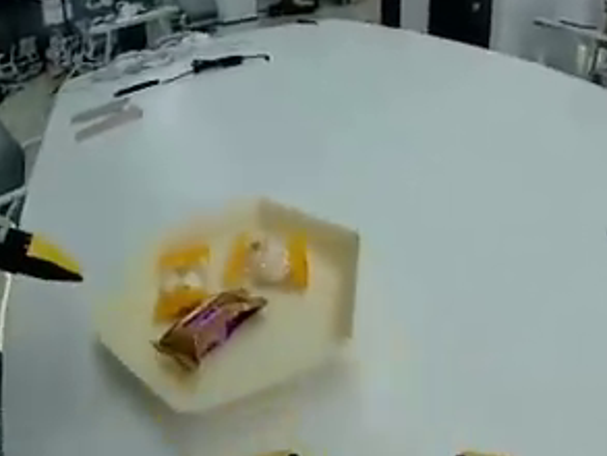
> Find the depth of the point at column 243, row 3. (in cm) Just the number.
590.4
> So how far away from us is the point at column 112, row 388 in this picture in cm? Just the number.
28.9
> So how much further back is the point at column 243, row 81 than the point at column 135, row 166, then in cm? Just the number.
32.8
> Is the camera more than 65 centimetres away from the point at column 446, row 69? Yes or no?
Yes.
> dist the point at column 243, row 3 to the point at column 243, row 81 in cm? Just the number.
587.5
